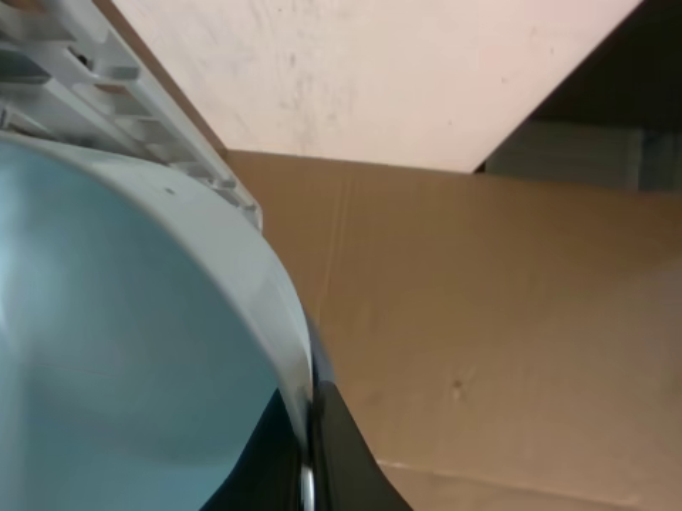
Report the point-to-point distance between point column 434, row 341 and point column 608, row 135. Report lengths in centimeters. Just the number. 36.3
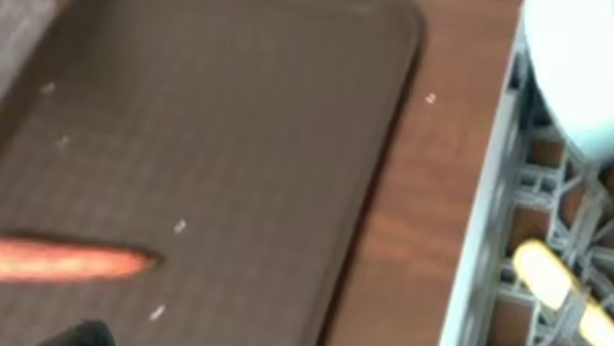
Report the point-to-point distance between point column 307, row 148 and point column 69, row 63. Report lengths in centimeters. Just the number. 22.3
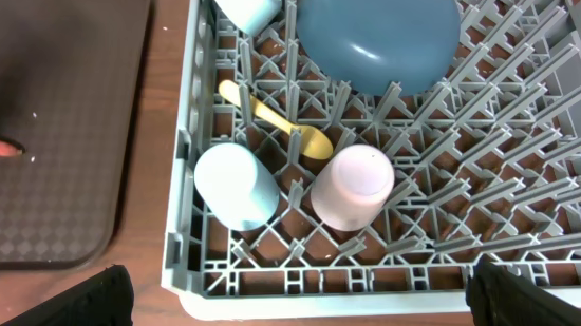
Report the point-to-point distance between point column 448, row 291 and point column 26, row 134. Report lengths in centimeters. Just the number. 51.6
